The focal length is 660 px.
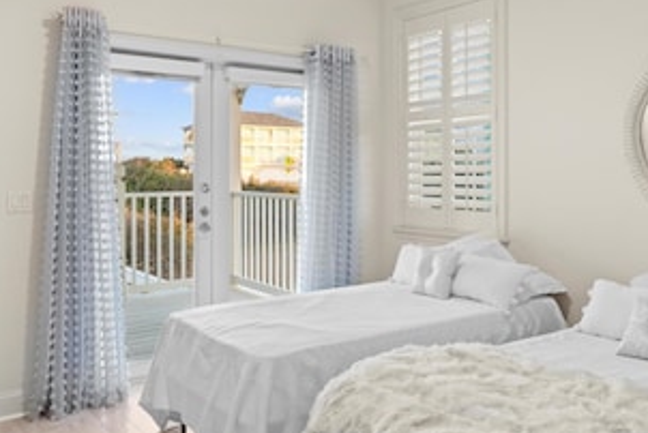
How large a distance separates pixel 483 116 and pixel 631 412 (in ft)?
8.66

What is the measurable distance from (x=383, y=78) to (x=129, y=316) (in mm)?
2567

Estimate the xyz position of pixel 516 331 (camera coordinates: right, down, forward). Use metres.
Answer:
(1.02, 0.60, 3.54)

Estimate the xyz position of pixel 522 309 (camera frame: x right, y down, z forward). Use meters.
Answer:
(1.08, 0.50, 3.61)

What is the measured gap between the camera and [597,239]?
12.3 feet

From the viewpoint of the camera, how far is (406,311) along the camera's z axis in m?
3.49

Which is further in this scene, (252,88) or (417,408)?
(252,88)

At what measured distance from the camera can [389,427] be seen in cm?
207

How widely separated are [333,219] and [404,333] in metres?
1.75

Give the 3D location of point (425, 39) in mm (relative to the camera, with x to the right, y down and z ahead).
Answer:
(751, -1302, 4761)

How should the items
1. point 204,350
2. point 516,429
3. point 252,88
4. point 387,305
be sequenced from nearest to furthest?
point 516,429
point 204,350
point 387,305
point 252,88

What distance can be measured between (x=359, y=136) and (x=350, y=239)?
779 mm

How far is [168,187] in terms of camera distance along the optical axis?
4.40 metres

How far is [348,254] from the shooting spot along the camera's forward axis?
16.0 feet

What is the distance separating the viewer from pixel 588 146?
3768 mm

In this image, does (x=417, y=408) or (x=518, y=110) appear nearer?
(x=417, y=408)

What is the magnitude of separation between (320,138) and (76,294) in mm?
1940

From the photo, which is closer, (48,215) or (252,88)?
(48,215)

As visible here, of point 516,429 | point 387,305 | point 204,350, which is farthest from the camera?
point 387,305

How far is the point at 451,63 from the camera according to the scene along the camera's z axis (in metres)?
4.57

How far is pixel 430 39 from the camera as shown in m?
4.73

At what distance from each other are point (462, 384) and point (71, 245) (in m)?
2.34

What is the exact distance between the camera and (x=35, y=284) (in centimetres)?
376
